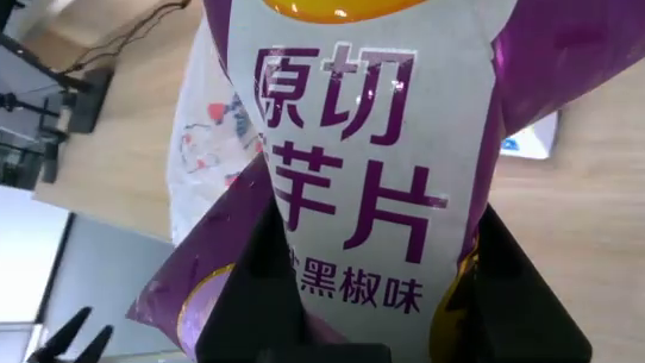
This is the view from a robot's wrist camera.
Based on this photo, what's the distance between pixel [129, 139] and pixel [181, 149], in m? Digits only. 0.468
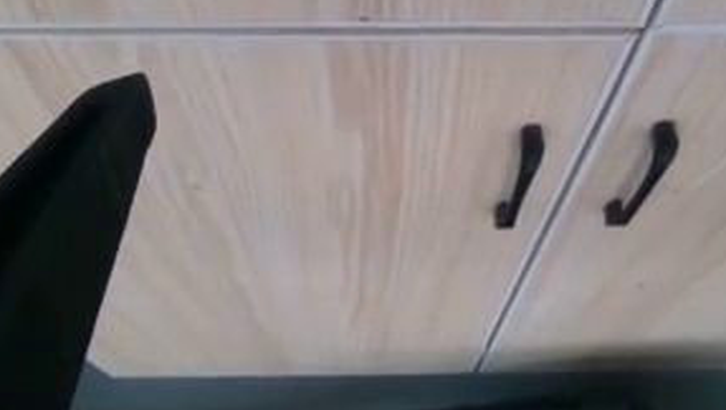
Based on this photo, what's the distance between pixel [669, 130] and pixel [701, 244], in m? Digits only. 0.198
